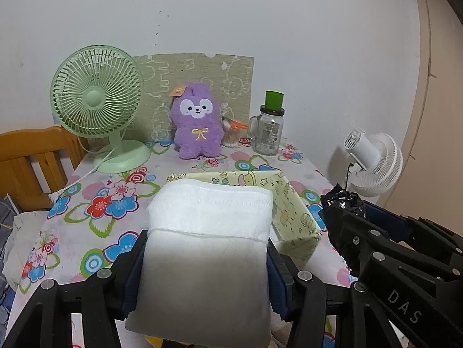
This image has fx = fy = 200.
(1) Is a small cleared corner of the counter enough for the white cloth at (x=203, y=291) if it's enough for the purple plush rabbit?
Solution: yes
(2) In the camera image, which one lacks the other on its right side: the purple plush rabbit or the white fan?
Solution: the white fan
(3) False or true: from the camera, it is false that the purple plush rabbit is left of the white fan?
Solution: false
